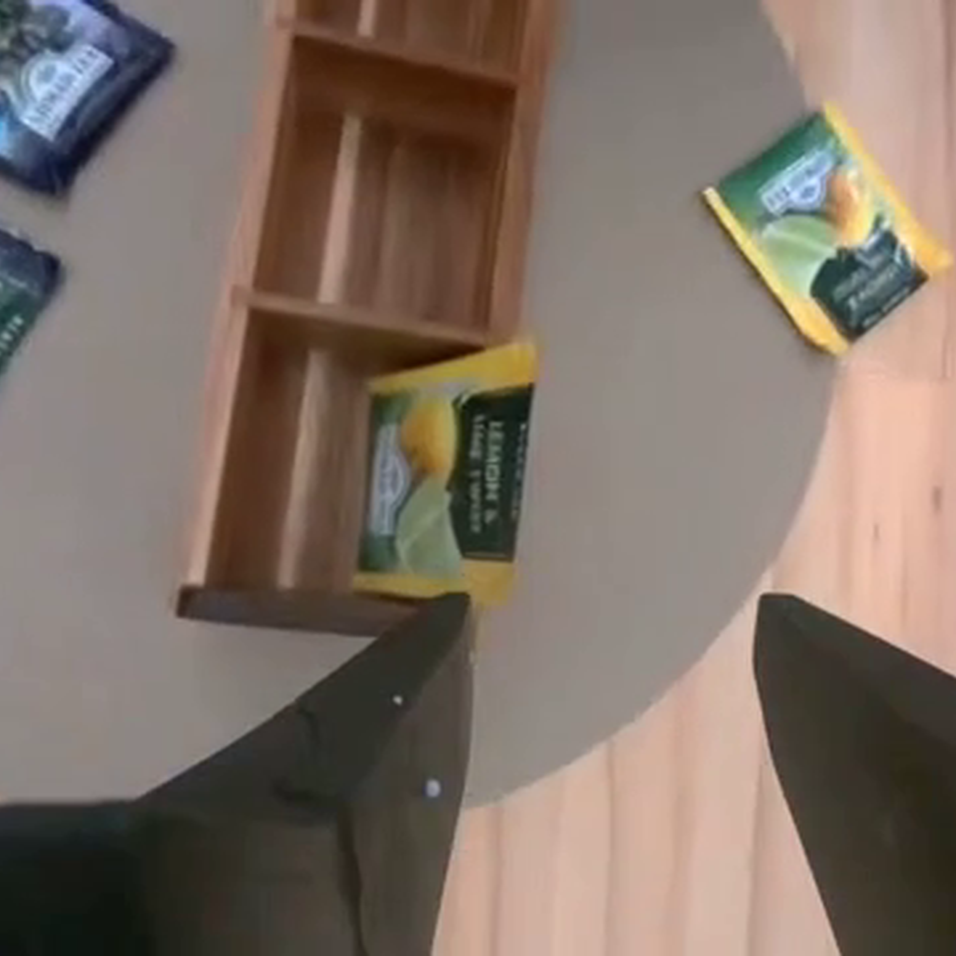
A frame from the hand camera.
How much do the fingers need to go left or right to get in line with the yellow-green tea packet located at column 452, row 410? (Unit: mm)
36 millimetres to the left
Determine the left-right offset of the wooden tray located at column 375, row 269 from the fingertips. (Unit: mm)
65 millimetres to the left
How far does the yellow-green tea packet located at column 452, row 410 lie from the point of view of this shot? (Unit: mm)
231 millimetres
